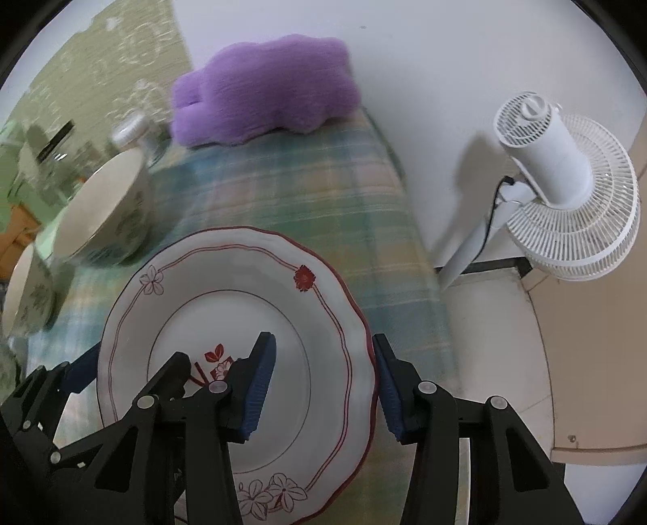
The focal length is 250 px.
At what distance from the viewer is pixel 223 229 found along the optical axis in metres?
0.14

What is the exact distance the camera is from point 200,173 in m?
0.23

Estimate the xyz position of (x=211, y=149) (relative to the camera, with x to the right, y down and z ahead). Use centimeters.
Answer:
(-13.1, -15.2, 25.0)

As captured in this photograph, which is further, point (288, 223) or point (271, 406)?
point (288, 223)

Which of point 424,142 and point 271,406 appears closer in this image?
point 271,406

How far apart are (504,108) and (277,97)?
28.1cm

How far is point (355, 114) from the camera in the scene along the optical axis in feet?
0.82

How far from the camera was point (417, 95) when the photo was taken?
0.922ft

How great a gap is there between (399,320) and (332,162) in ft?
0.50

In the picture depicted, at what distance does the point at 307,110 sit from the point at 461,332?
889 millimetres

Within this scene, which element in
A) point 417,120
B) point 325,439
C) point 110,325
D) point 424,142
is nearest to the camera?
point 325,439

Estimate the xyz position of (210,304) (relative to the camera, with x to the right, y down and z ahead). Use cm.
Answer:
(-7.0, 1.8, 14.6)

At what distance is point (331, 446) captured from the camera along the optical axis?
0.296ft

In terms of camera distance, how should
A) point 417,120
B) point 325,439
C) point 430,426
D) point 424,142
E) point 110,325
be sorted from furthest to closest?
point 424,142, point 417,120, point 110,325, point 325,439, point 430,426

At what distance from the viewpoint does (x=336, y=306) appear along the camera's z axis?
0.379 feet

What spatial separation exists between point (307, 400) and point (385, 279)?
0.294ft

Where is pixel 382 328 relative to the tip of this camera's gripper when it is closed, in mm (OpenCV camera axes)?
(36, -5, 16)

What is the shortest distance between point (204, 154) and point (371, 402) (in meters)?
0.30

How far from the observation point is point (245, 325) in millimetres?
140

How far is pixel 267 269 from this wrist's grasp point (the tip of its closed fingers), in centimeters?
5.1

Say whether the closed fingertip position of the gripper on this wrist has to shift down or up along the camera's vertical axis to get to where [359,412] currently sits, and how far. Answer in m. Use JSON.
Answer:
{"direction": "down", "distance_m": 0.020}

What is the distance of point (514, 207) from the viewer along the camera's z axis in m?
0.28

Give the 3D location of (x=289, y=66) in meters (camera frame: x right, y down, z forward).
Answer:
(-0.031, -0.209, 0.181)

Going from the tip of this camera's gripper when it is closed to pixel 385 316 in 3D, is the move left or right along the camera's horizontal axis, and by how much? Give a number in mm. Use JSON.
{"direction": "right", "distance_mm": 38}

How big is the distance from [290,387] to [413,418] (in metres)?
0.07

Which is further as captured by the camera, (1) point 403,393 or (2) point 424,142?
(2) point 424,142

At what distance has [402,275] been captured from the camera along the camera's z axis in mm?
159
